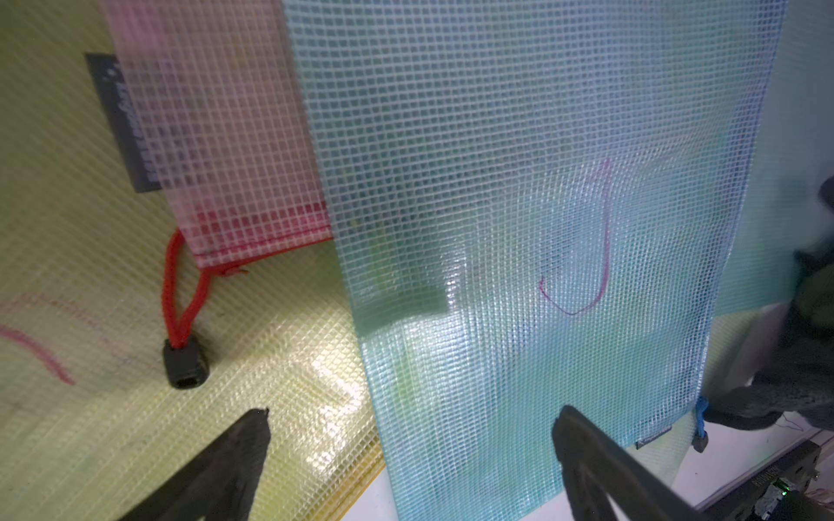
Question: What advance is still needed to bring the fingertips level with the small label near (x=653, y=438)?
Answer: Something like 74mm.

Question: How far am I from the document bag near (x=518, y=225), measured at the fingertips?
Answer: roughly 83mm

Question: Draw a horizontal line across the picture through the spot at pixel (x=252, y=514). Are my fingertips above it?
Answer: Yes.

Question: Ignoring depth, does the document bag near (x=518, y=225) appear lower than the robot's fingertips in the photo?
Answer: No.

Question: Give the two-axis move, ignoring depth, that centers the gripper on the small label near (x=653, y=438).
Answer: Correction is 180mm right and 124mm down.

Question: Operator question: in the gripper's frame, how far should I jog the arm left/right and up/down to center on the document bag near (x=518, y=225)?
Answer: Move the gripper 45mm right and 43mm up.

